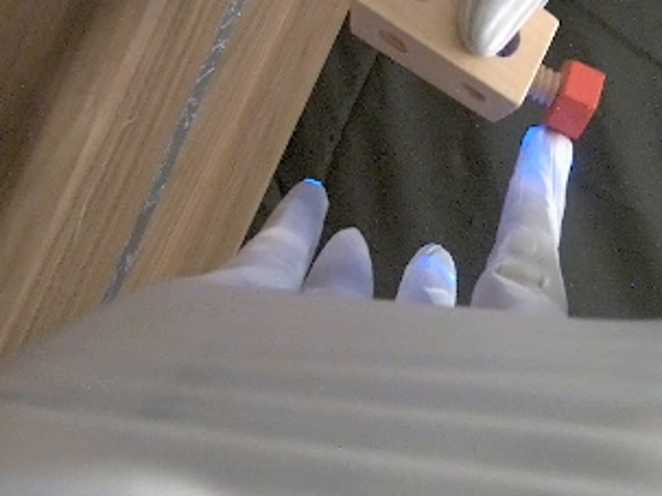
How far away from the viewer does the spot at (344,136) sit?
(a) 2.8 in
(b) 5.7 in
(c) 11.8 in
(d) 24.4 in
Answer:
(d)
How far away from the viewer does the spot at (5,134) sit?
(a) 19.2 in
(b) 4.8 in
(c) 9.6 in
Answer:
(c)
How far away from the viewer does the block @ (444,20) sit?
(a) 20.1 in
(b) 3.6 in
(c) 11.4 in
(d) 6.4 in
Answer:
(d)
How far away from the viewer does the spot at (73,193) sit?
(a) 12.0 in
(b) 18.7 in
(c) 7.7 in
(d) 4.9 in
Answer:
(a)
